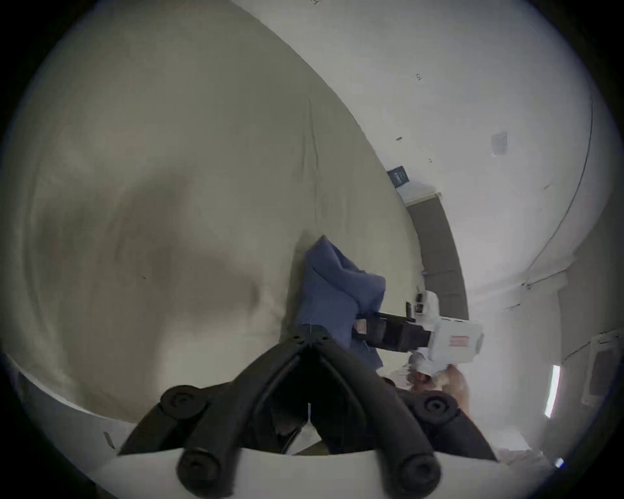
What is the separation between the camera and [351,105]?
81.4cm

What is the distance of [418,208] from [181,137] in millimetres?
1545

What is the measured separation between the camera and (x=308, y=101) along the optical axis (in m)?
0.336

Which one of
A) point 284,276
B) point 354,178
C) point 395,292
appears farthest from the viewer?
point 395,292

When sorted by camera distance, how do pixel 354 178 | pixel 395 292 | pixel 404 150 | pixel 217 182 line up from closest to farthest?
pixel 217 182 < pixel 354 178 < pixel 395 292 < pixel 404 150

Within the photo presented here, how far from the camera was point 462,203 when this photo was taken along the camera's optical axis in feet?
4.304

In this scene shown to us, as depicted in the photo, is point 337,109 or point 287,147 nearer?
point 287,147

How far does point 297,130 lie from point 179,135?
7.82 inches

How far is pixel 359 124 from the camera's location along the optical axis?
0.913 m

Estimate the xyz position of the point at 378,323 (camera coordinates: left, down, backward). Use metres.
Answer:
(-0.090, 0.099, -0.229)

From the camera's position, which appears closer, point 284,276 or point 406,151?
point 284,276

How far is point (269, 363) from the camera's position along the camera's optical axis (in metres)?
0.069

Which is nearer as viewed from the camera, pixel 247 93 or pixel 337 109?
pixel 247 93

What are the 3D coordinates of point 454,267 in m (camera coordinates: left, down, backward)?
(-0.906, 0.109, -0.950)

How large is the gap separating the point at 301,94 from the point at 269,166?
0.946 feet

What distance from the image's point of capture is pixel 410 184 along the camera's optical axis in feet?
4.178

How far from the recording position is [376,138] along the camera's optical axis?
38.73 inches

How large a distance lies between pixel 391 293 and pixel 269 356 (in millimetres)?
459

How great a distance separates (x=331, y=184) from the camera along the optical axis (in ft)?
0.989

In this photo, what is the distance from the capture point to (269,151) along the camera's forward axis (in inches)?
7.57

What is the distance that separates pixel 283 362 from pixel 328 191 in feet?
0.854

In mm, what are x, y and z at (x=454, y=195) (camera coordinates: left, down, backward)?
(-1256, -484, -1268)

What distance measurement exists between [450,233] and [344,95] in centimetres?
111.2
